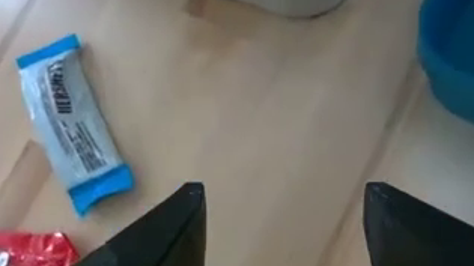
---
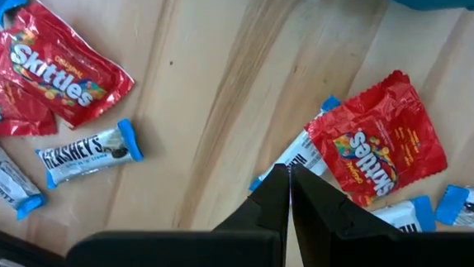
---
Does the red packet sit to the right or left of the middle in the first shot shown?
Left.
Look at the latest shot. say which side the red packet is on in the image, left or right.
Right.
